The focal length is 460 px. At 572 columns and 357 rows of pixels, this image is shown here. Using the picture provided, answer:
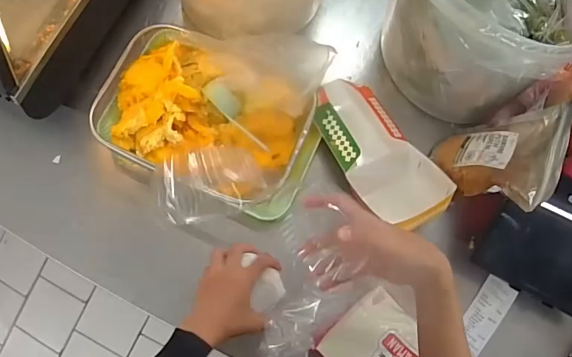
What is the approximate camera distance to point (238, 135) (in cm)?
60.2

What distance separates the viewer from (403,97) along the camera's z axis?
2.275ft

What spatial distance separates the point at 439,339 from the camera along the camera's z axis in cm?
39.5

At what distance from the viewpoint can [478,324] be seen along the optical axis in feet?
1.920

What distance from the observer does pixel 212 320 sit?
1.576 feet

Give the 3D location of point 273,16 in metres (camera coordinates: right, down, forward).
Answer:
(-0.012, -0.232, 0.632)

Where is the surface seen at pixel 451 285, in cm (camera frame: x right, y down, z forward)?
(16.0, 9.9, 40.4)

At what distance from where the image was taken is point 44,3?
527 mm

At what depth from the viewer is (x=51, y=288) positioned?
1272mm

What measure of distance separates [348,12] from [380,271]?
46.2 cm

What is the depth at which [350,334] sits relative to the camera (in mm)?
521

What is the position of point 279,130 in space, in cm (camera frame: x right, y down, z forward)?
(-0.9, -6.5, 62.5)

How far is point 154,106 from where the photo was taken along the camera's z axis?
59.0 cm
